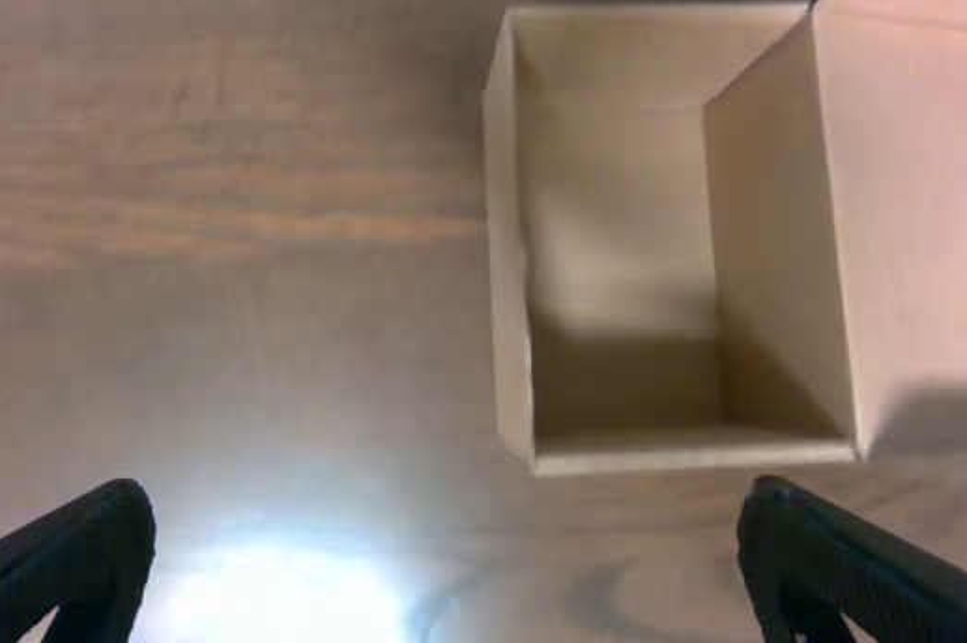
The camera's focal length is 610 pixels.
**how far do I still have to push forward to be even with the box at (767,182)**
Approximately 22.2cm.

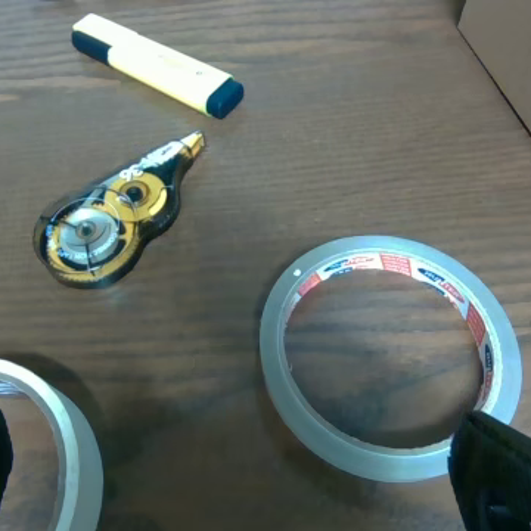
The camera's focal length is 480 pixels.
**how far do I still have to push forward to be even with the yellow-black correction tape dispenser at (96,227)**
Approximately 13.0cm.

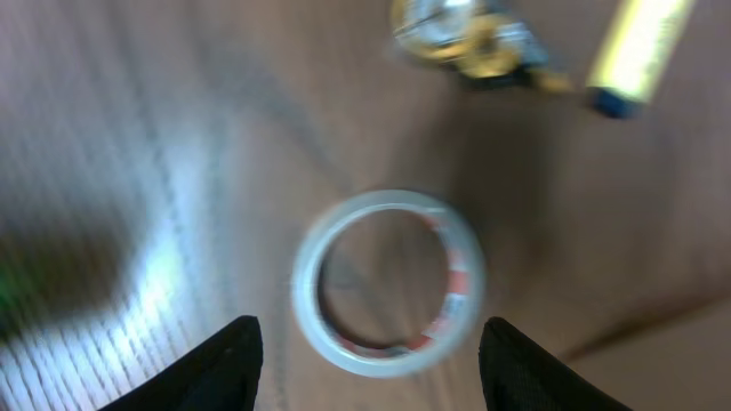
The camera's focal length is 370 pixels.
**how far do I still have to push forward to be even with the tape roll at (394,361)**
Approximately 6.3cm.

